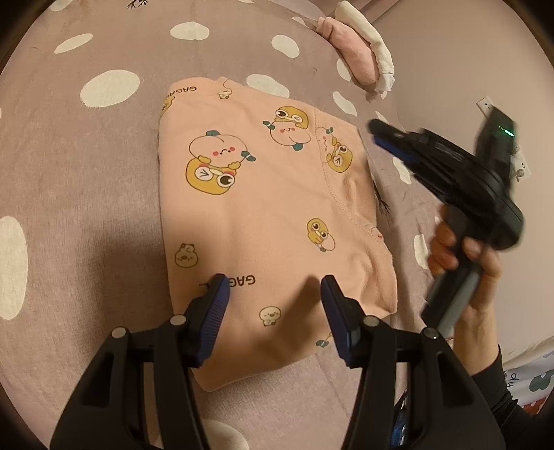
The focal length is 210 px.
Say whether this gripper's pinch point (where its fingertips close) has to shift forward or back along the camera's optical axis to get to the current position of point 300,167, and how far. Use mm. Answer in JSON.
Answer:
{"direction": "forward", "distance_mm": 37}

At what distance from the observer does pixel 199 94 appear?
0.475ft

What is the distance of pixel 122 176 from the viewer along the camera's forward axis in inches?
4.53

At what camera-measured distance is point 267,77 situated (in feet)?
0.844

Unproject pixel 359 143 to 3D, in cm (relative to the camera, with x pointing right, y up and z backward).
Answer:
(8.8, 9.1, -20.6)

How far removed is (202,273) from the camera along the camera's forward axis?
0.111 m

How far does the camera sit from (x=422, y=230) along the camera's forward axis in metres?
0.342

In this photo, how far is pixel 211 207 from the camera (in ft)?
0.402

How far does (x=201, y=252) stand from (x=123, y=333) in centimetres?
6.3

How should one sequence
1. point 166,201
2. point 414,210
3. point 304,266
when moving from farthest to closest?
1. point 414,210
2. point 304,266
3. point 166,201

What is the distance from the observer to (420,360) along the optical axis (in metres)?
0.054

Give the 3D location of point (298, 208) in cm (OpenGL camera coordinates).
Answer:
(1.5, 1.4, -15.4)

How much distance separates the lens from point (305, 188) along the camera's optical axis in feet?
0.535

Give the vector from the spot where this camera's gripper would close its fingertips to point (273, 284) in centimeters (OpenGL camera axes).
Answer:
(-0.2, 0.0, 0.4)

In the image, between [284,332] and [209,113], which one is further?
[209,113]

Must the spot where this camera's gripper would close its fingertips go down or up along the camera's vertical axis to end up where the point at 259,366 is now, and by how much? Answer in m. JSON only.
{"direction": "down", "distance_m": 0.049}

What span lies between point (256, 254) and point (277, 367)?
75 mm

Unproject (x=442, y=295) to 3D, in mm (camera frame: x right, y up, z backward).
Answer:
(145, -60, -138)

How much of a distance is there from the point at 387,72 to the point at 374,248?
505 millimetres

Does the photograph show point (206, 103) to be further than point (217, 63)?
No

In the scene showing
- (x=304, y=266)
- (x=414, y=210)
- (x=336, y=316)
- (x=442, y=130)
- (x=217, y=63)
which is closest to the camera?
(x=336, y=316)

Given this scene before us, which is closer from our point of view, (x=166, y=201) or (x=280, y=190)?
(x=166, y=201)

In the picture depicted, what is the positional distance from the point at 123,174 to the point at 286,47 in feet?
1.335

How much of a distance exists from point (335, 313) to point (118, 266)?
122mm

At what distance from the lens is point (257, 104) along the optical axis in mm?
166

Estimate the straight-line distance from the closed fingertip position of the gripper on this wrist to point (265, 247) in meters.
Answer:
0.023

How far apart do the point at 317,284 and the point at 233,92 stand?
0.172 meters
